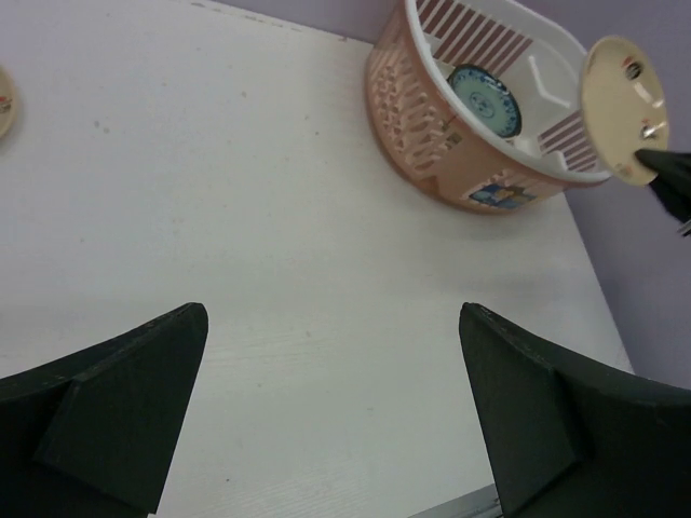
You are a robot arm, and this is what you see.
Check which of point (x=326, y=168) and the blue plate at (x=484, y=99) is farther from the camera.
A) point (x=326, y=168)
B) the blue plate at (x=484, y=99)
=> B
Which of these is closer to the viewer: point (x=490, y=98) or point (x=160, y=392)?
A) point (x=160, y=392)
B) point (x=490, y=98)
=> A
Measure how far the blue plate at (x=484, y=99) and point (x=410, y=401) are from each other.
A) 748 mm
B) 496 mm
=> B
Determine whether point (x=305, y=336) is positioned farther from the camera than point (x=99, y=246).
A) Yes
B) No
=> A
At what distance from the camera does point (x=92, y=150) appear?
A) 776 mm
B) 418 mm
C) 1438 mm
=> B
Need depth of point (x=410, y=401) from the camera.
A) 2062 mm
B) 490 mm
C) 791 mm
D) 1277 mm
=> B
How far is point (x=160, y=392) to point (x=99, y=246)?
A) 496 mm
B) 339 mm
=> B
